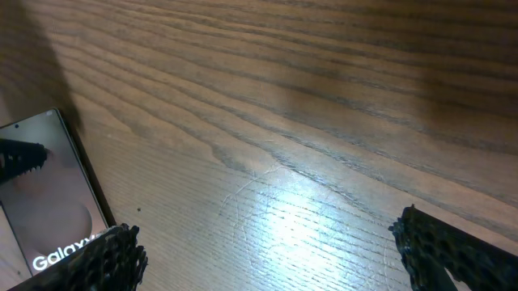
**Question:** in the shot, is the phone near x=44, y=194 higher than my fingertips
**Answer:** yes

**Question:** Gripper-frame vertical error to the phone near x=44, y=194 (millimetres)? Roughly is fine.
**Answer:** down by 68 millimetres

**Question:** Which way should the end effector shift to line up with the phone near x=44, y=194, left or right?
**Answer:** left

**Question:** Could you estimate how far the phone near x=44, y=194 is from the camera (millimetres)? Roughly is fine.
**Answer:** 236 millimetres

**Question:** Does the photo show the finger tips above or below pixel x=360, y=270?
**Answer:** above

